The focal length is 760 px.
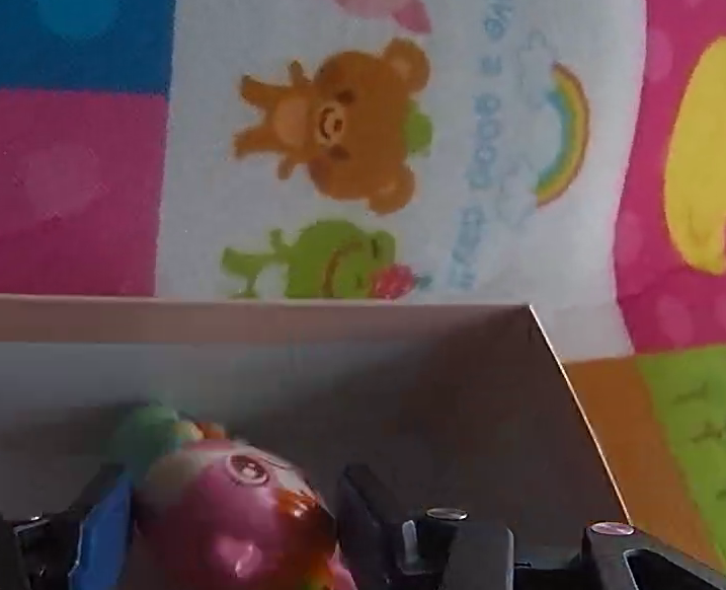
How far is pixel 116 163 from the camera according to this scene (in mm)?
209

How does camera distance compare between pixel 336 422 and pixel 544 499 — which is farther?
pixel 336 422

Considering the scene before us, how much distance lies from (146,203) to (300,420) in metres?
0.078

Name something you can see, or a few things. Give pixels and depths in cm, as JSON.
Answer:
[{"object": "pink pig figurine", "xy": [241, 521], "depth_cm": 11.6}, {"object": "open pink cardboard box", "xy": [130, 328], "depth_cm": 16.0}]

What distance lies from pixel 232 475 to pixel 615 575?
2.59 inches

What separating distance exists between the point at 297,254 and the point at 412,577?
0.158 m

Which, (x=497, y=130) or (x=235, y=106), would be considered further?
(x=497, y=130)

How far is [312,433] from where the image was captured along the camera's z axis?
21.1cm

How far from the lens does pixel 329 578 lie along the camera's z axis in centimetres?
12.2

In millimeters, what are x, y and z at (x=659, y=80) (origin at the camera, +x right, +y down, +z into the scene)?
(133, -92, 306)

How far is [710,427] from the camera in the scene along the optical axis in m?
0.301

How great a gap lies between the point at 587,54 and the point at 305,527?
23.1 cm

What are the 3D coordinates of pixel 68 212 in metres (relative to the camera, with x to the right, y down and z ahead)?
(-0.084, -0.024, 0.206)

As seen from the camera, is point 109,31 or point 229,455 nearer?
point 229,455

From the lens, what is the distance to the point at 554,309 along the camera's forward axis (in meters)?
0.302

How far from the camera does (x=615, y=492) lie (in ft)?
0.553

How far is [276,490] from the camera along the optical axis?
4.84 inches

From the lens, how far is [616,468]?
26.8 centimetres
